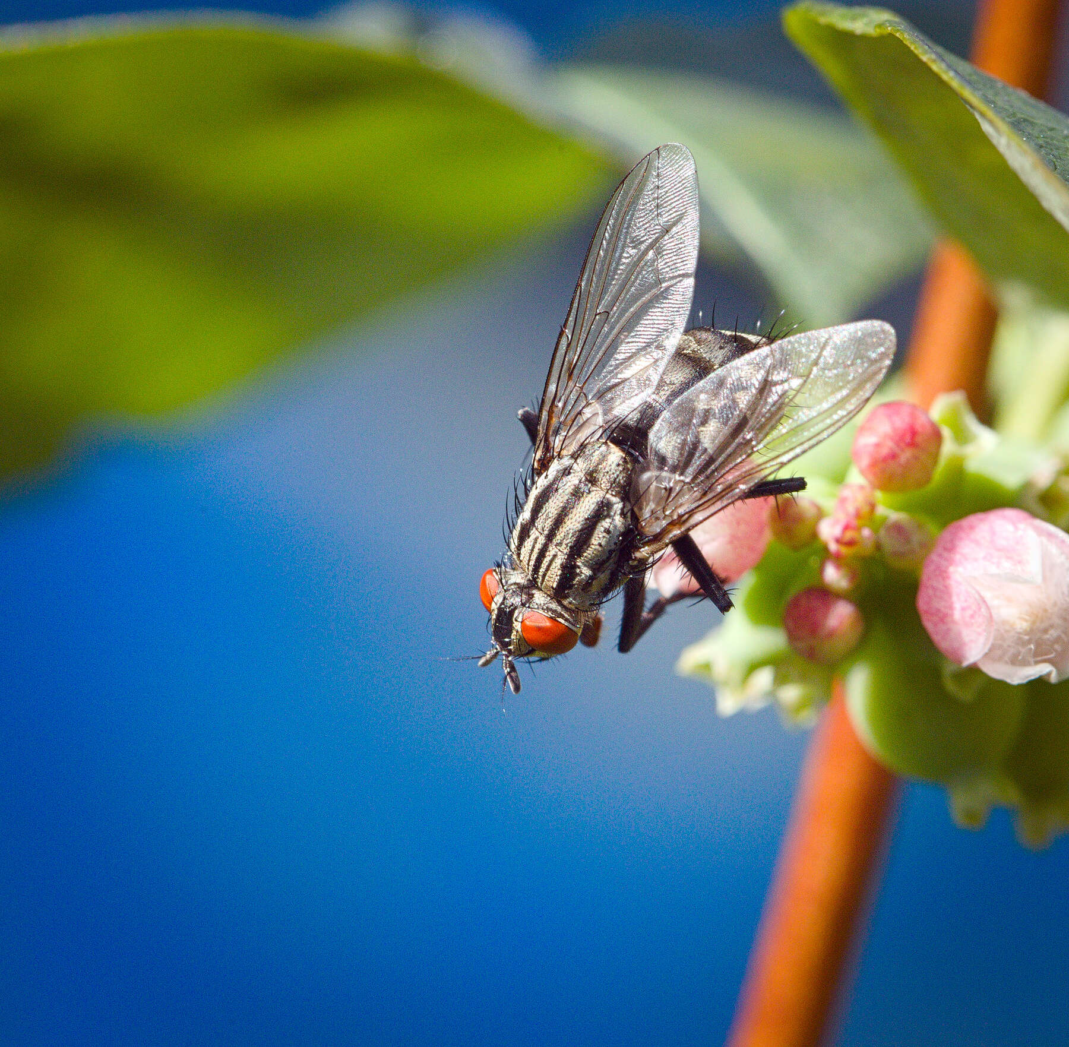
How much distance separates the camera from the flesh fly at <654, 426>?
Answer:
0.040 m.
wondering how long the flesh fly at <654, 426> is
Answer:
0.012 m.
